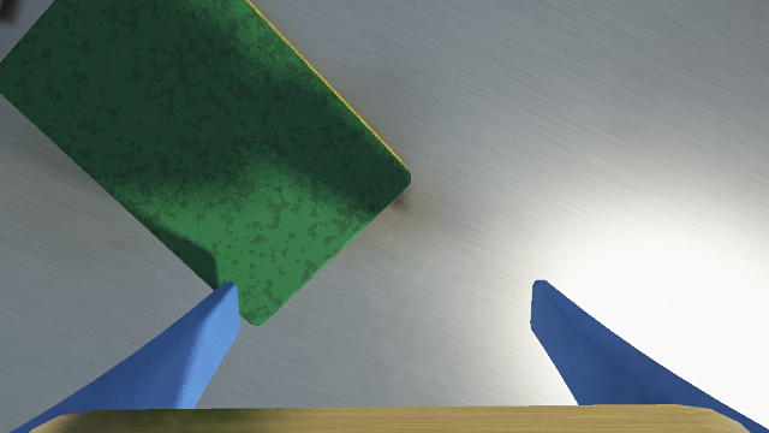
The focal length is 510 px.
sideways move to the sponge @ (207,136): Left: 6 cm
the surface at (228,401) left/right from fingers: Left: 7 cm
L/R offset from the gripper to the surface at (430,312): Right: 2 cm
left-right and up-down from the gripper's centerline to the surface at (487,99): Right: 4 cm and up: 6 cm
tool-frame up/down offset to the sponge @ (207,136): Up: 5 cm
